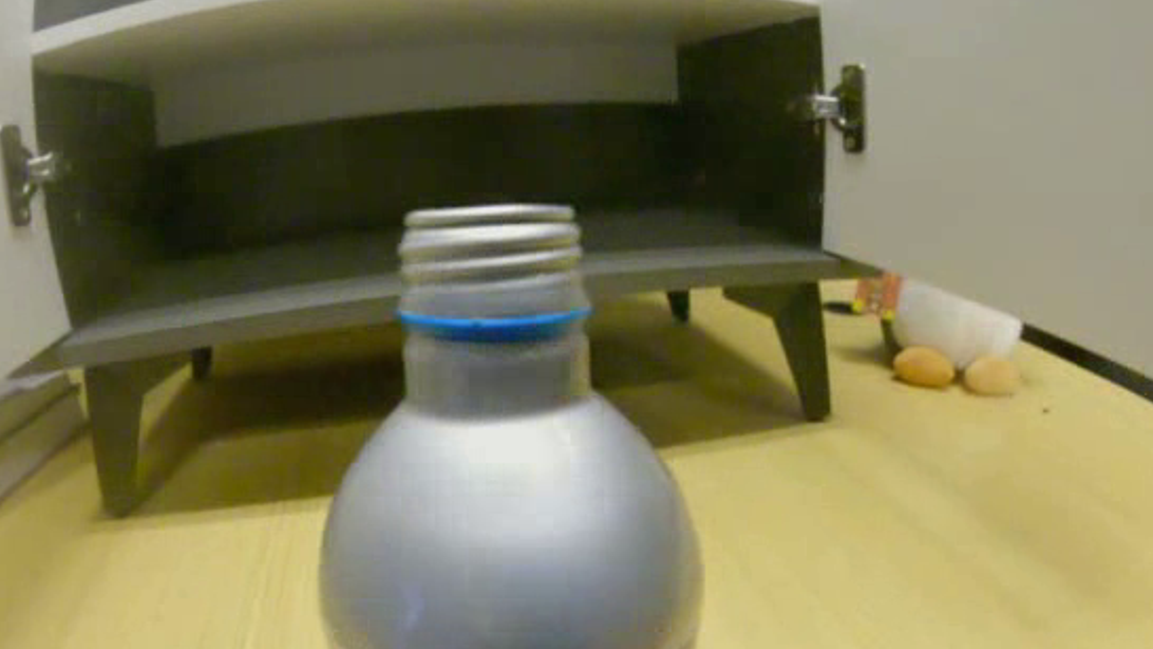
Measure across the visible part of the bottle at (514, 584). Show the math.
True size ≈ 5.5 cm
Endpoints: (319, 584), (700, 584)
Size in pixels = 700 − 319 = 381 px
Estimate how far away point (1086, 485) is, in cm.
31.8
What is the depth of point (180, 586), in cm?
29.8
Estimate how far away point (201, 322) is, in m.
0.292
